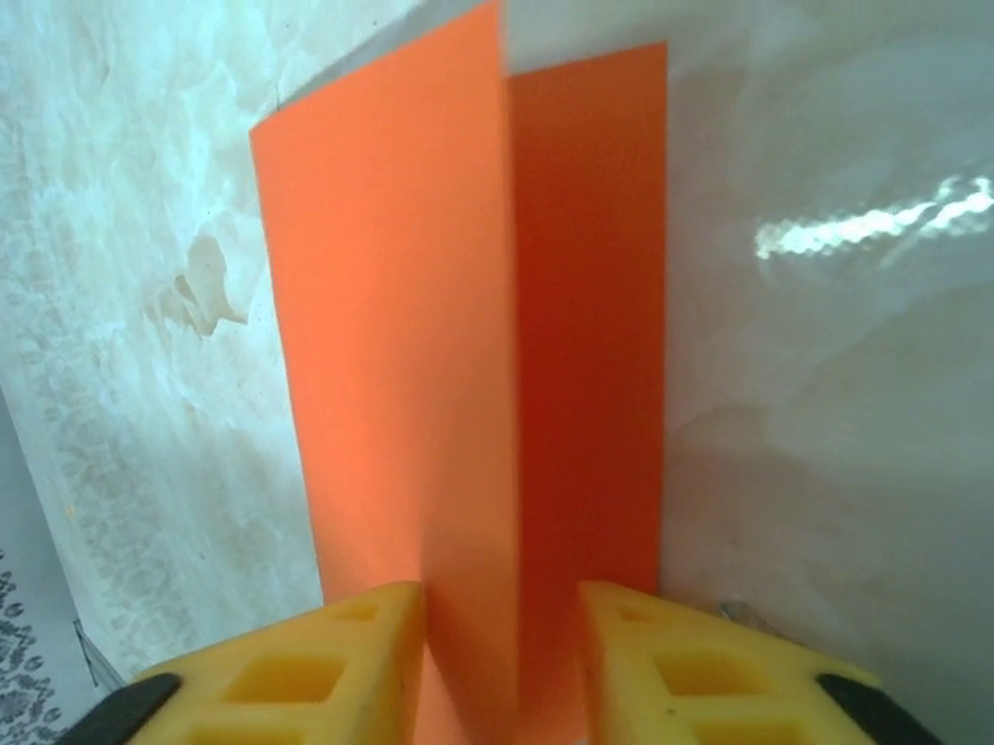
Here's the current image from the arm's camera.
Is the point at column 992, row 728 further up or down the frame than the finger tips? down
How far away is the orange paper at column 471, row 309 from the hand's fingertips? roughly 1.9 in
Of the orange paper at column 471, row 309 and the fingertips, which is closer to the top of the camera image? the orange paper at column 471, row 309
